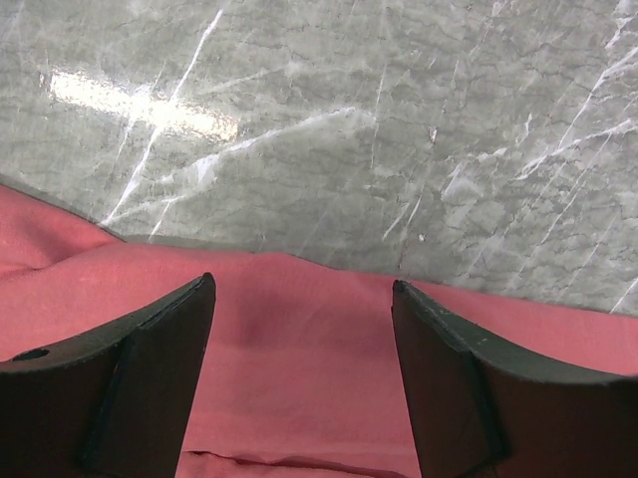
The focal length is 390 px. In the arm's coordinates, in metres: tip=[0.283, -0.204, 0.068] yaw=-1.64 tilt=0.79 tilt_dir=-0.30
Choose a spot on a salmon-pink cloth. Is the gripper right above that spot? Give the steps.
Salmon-pink cloth: at (300, 398)
Where the gripper would land: (286, 267)
Error right in the image ≈ 0.009 m
Error up in the image ≈ -0.076 m
Image right, in the arm's axes = (cos(yaw), sin(yaw)) = (cos(-1.64), sin(-1.64)) = (-0.069, -0.998)
Image up, in the arm's axes = (-sin(yaw), cos(yaw)) = (0.998, -0.069)
Move = error right · image right + error up · image up = 0.009 · (-0.069, -0.998) + (-0.076) · (0.998, -0.069) = (-0.076, -0.004) m
Target = tip + move = (0.283, -0.204) + (-0.076, -0.004) = (0.207, -0.208) m
Distance to move = √((-0.076)² + (-0.004)²) = 0.076 m
Lined up (within 0.02 m)? 0.076 ≥ 0.02, so no
